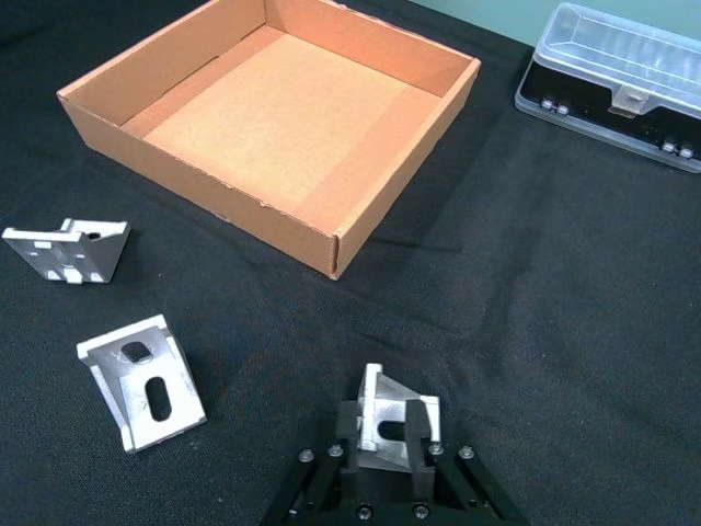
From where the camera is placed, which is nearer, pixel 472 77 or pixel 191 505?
pixel 191 505

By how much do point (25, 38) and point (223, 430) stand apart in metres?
0.36

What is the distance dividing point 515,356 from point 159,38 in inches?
12.23

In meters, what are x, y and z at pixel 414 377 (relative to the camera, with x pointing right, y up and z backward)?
(0.033, -0.058, -0.221)

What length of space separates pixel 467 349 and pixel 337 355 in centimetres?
7.0

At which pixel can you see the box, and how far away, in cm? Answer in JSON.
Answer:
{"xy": [198, 181], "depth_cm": 24.4}

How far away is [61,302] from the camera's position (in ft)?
0.74

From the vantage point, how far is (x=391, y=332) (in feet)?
0.77

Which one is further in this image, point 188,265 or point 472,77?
point 472,77

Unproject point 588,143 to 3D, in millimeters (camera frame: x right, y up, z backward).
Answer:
(189, 96, -338)

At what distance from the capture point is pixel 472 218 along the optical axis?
0.28 meters

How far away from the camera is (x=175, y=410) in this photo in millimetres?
197

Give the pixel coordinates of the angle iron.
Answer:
[382,400]

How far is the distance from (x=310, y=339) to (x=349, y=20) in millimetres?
263

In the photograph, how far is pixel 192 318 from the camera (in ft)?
0.75

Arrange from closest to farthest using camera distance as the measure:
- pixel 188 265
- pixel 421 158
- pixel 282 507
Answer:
pixel 282 507
pixel 188 265
pixel 421 158

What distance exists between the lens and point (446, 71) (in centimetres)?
33.4

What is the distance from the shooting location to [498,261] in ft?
0.88

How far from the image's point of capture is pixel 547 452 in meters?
0.21
